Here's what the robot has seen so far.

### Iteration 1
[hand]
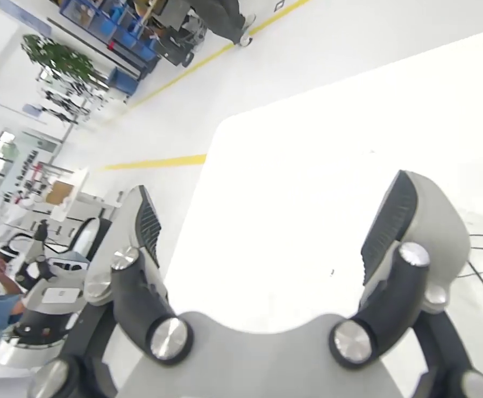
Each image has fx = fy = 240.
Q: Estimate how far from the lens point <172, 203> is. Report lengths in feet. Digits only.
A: 7.6

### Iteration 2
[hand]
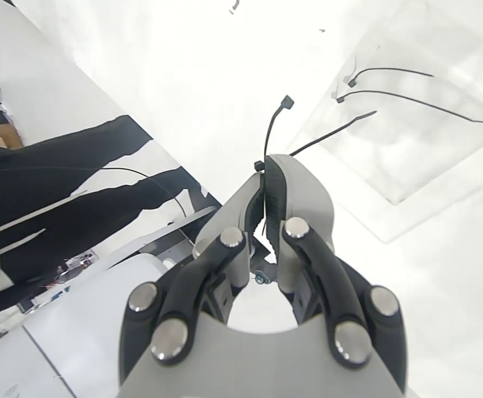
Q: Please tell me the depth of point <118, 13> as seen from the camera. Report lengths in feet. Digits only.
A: 0.8
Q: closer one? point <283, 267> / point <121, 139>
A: point <283, 267>
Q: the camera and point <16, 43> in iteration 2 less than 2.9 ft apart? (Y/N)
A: N

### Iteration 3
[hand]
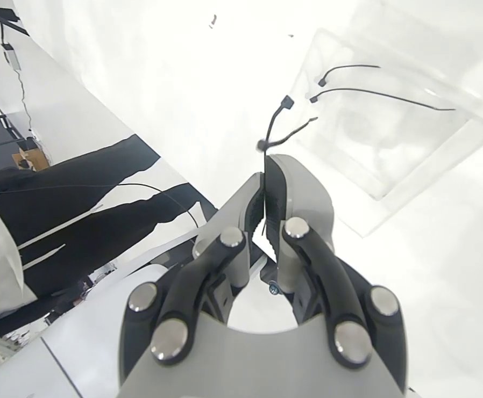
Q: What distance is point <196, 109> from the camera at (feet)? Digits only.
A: 0.8
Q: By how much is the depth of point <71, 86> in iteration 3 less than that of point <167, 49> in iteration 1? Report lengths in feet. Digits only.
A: 4.5
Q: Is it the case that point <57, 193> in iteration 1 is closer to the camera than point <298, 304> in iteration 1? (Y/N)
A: N
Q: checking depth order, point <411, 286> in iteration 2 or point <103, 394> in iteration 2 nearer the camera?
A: point <411, 286> in iteration 2
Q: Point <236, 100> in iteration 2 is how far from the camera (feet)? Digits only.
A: 0.7
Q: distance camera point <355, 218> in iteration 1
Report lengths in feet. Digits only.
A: 1.2
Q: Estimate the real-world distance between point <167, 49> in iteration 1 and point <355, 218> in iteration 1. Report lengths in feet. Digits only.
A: 13.4
